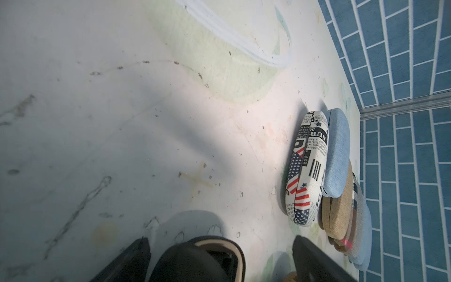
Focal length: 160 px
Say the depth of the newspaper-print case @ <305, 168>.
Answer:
Roughly 19.4cm.
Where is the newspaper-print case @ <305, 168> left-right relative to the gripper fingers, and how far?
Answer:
10.5cm to the right or so.
